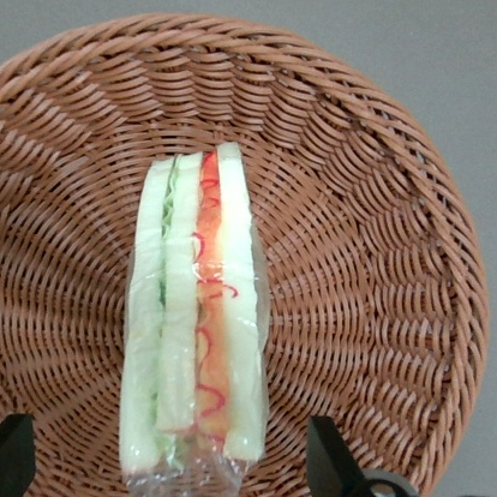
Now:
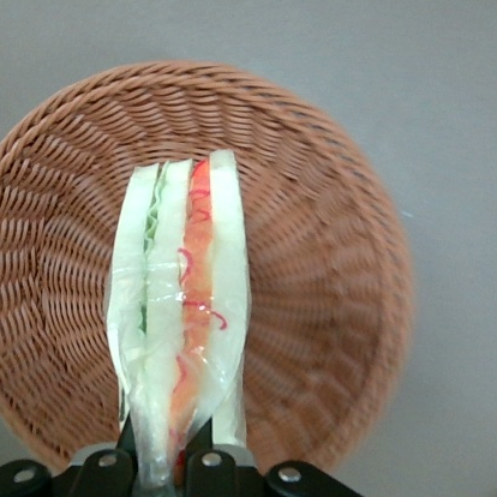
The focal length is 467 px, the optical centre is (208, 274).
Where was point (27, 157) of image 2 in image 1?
[1, 119]
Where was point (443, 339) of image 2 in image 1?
[479, 399]
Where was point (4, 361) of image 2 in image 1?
out of view
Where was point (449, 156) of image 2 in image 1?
out of view
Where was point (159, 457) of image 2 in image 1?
moved
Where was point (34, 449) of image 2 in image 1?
out of view
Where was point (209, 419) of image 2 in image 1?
moved
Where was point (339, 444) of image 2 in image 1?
out of view
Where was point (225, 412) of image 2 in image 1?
moved
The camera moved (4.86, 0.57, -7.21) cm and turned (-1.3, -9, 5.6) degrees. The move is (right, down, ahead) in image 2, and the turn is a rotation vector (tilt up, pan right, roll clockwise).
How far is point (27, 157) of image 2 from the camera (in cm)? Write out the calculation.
Same point in image 1: (1, 119)
Lens distortion: small
Corrected for the turn = (1, 119) rotated by (1.3, 9, -5.6) degrees = (69, 133)
Disparity in x = 69 - 27 = 42 px
Pixels from centre = 69 - 208 = -139 px
Depth = (focal length * move right - pixels from centre * move ahead) / disparity = (467 * 4.86 - (-139) * (-7.21)) / 42 = (2269.62 - 1002.19) / 42 = 1267.43 / 42 = 30.2 cm
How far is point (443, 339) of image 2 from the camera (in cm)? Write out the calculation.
Same point in image 1: (479, 399)
Lens distortion: small
Corrected for the turn = (479, 399) rotated by (1.3, 9, -5.6) degrees = (598, 368)
Disparity in x = 598 - 443 = 155 px
Pixels from centre = 598 - 208 = 390 px
Depth = (focal length * move right - pixels from centre * move ahead) / disparity = (467 * 4.86 - 390 * (-7.21)) / 155 = (2269.62 - (-2811.9)) / 155 = 5081.52 / 155 = 32.8 cm
